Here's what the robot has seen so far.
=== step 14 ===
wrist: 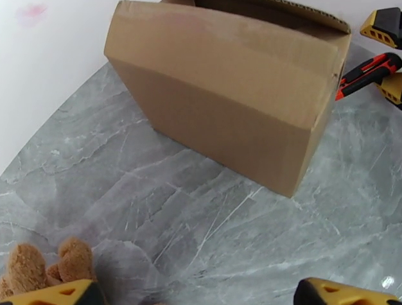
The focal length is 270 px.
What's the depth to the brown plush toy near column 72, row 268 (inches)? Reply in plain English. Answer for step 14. It's roughly 10.6 in from the lens.
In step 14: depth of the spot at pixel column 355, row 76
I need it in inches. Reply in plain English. About 13.5 in.
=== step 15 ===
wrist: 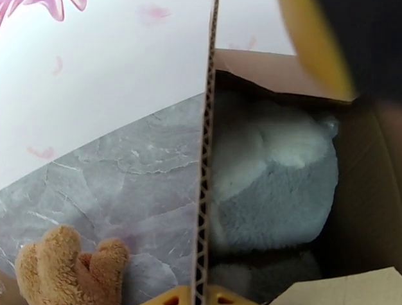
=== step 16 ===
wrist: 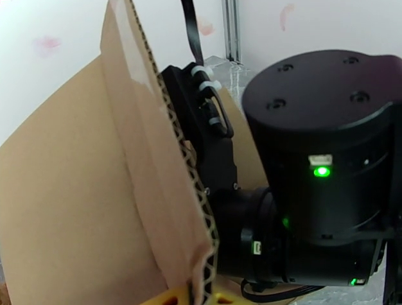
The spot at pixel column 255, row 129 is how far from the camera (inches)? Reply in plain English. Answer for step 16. Estimated at 3.4 in.
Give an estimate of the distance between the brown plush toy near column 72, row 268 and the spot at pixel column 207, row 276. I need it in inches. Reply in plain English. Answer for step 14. approx 6.4 in
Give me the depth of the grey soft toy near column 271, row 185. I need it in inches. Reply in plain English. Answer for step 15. It's 7.5 in away.
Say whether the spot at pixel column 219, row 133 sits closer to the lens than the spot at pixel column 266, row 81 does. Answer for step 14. No.
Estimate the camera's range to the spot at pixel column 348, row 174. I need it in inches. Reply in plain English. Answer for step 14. Around 12.7 in.
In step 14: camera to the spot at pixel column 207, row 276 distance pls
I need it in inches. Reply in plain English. The camera is 11.6 in from the spot at pixel column 207, row 276.
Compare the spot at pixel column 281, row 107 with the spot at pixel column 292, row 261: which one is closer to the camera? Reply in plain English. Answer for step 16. The spot at pixel column 281, row 107 is closest.
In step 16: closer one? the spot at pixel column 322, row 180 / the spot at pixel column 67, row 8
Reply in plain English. Looks like the spot at pixel column 322, row 180.
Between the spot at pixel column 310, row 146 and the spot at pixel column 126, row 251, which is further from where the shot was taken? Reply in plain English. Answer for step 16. The spot at pixel column 126, row 251, by depth.
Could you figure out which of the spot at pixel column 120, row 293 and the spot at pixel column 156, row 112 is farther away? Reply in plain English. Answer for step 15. The spot at pixel column 156, row 112, by depth.
